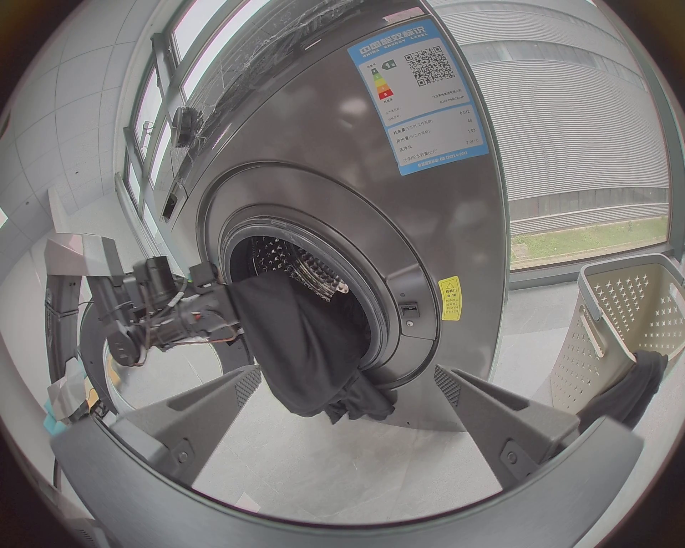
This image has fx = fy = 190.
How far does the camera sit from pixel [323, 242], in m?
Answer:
0.194 m
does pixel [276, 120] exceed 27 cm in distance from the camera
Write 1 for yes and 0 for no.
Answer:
0
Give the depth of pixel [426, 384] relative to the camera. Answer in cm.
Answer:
25.7 cm
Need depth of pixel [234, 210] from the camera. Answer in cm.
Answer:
22.6 cm
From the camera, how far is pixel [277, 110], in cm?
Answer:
12.5 cm
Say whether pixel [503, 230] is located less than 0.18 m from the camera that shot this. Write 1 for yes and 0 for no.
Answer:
1
